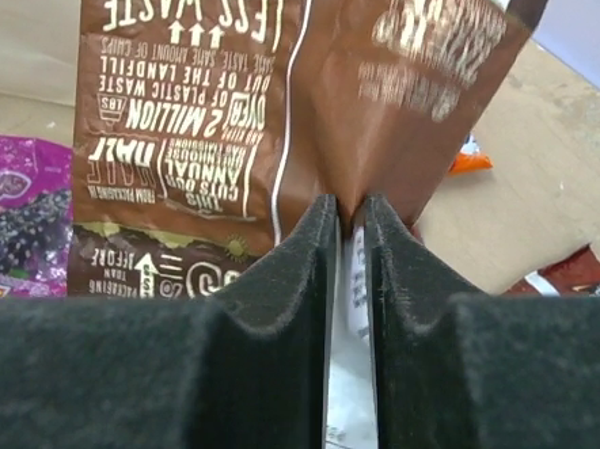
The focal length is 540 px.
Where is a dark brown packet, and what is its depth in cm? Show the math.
Pixel: (270, 65)
Endpoints: (79, 59), (503, 77)
Size in the image = √((503 − 79)² + (77 − 59)²) = 424 px
Physical size ≈ 14.2 cm
Distance = focal length × physical size ÷ size in the image = 540 × 14.2 ÷ 424 = 18.1 cm
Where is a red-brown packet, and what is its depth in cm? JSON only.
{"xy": [576, 276], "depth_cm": 50.1}
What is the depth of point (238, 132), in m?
0.17
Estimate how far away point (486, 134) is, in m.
0.58
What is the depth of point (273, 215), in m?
0.17
